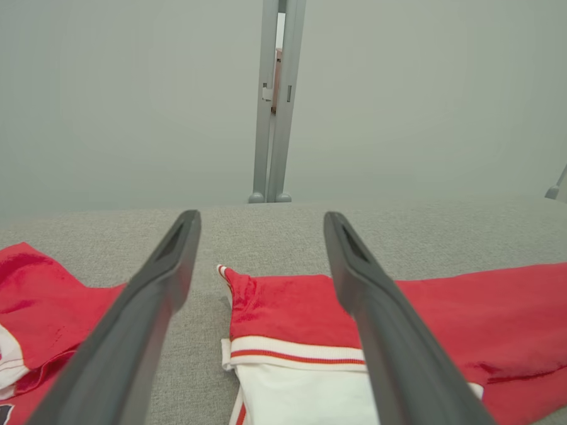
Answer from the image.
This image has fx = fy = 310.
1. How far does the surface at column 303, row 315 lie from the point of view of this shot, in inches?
approximately 9.2 inches
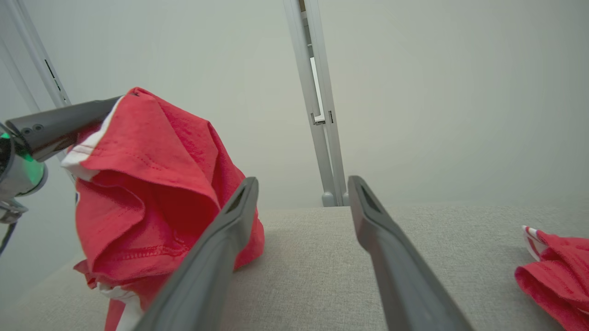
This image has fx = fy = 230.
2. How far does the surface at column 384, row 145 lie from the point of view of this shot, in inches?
approximately 25.3 inches
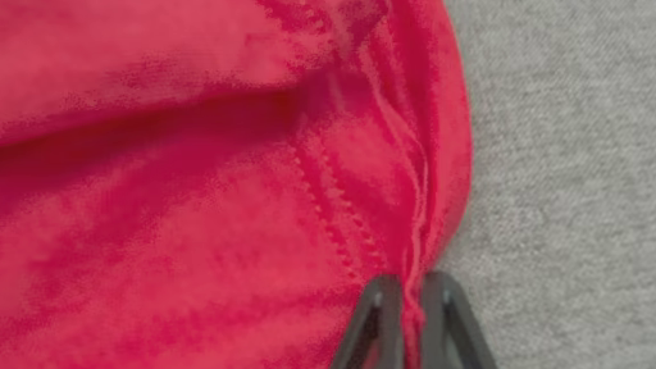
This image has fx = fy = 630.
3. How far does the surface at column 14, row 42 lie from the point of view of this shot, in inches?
approximately 4.7 inches
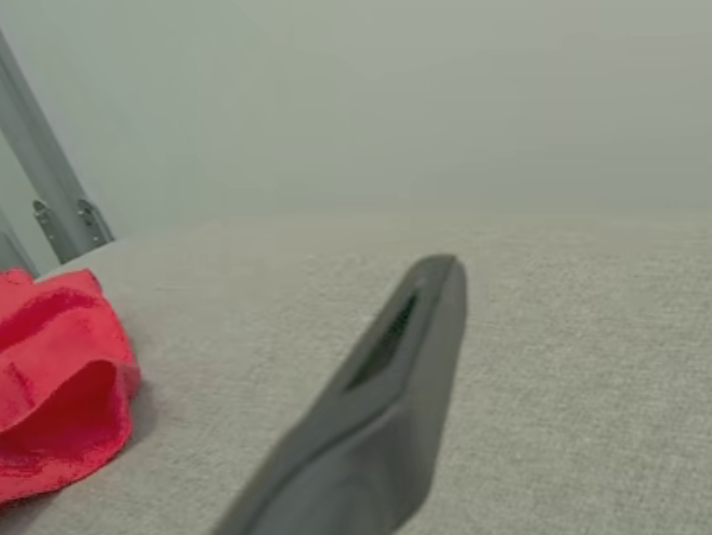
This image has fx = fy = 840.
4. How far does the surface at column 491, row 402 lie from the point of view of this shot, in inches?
approximately 13.1 inches
